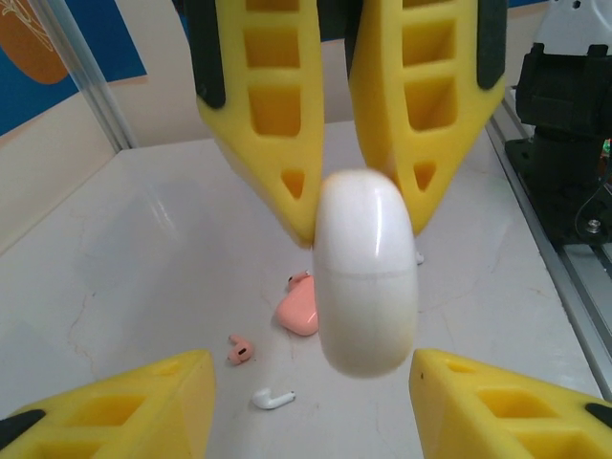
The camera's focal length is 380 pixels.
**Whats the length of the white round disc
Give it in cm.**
4.4

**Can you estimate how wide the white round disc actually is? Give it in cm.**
2.0

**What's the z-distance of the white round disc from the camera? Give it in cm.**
6.7

